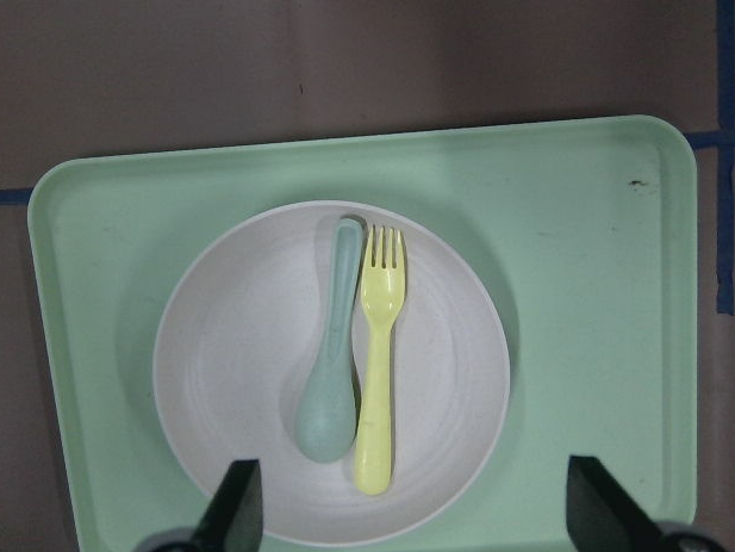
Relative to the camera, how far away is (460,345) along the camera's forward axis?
323mm

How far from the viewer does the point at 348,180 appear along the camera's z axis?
0.316m

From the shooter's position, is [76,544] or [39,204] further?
[76,544]

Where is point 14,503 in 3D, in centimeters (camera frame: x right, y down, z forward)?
(-21.6, 14.0, 33.8)

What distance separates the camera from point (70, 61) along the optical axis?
0.306 meters

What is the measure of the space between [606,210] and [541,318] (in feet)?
0.239

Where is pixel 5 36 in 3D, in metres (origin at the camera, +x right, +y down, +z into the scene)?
(-0.200, -0.132, 0.304)

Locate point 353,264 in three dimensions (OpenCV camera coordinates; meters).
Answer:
(-0.008, -0.007, 0.308)

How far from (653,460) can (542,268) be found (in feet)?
0.455

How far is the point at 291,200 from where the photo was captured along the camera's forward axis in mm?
317

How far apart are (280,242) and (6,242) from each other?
0.522 feet

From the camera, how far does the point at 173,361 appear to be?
1.019ft

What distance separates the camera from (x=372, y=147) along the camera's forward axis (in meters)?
0.314

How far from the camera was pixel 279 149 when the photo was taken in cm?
31.4

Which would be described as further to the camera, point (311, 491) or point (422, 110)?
point (311, 491)

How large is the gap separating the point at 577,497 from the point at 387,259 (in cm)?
18.8

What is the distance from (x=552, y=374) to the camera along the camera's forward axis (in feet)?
1.083

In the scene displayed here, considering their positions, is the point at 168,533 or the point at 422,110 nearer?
the point at 422,110

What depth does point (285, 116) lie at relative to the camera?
31.2 centimetres

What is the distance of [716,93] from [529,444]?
230 mm

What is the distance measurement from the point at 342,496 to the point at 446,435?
7.3cm
